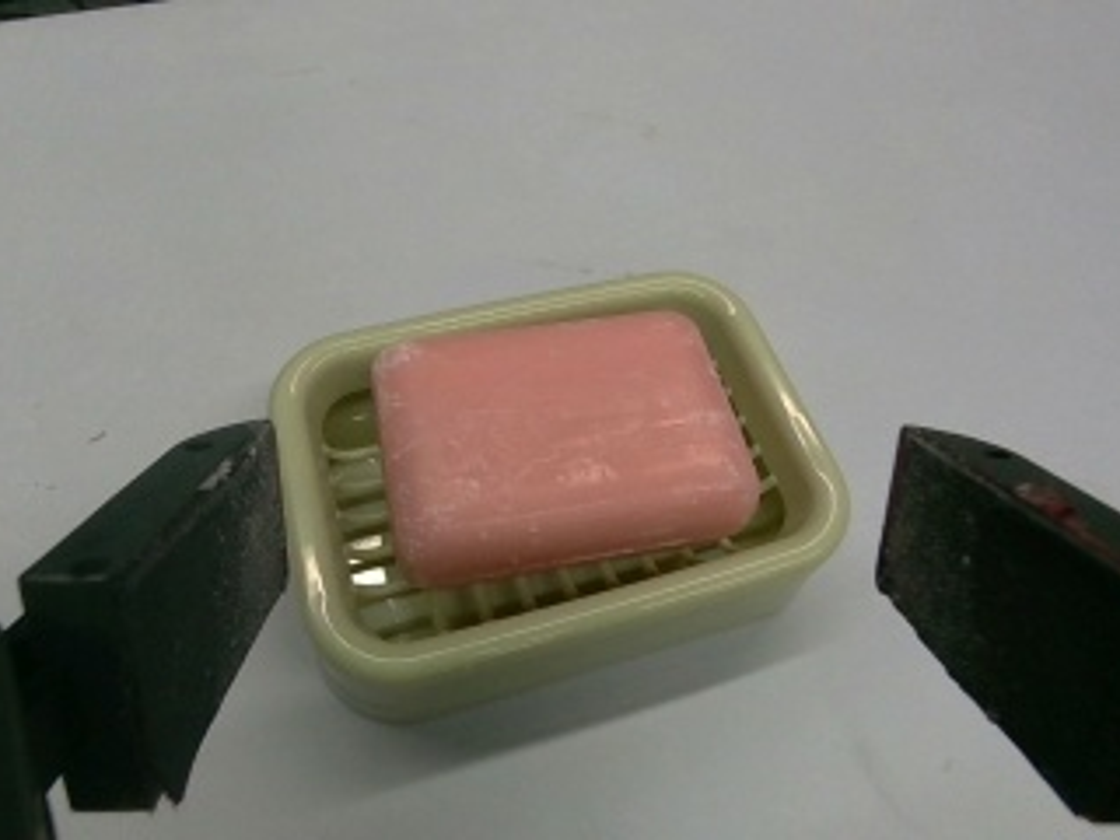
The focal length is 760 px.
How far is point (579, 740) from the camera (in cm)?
17.1
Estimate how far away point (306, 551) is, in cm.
15.6
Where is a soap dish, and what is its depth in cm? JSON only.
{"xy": [428, 652], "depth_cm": 14.7}
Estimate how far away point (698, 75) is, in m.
0.296
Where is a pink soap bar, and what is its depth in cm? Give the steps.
Position in the image: (565, 453)
Opposite edges: (386, 470), (732, 415)
Size in the image = √((732 − 386)² + (470 − 415)²) = 350 px
Actual size ≈ 7.4 cm
Distance = focal length × actual size ÷ size in the image = 760 × 7.4 ÷ 350 = 16.1 cm
